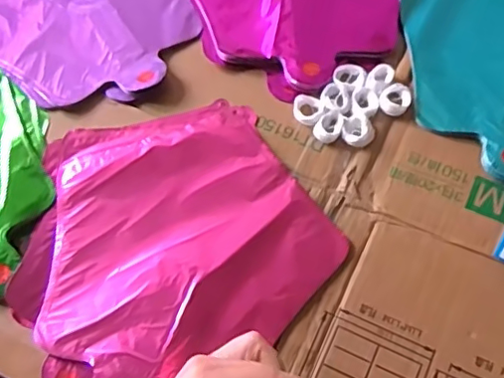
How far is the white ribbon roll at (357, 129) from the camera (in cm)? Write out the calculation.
Edge pixels: (341, 131), (375, 131)
Physical size ~ 2.9 cm
Size in the image = 375 - 341 = 34 px
Focal length ~ 570 px
Depth = focal length * physical size / size in the image = 570 * 2.9 / 34 = 48.6 cm
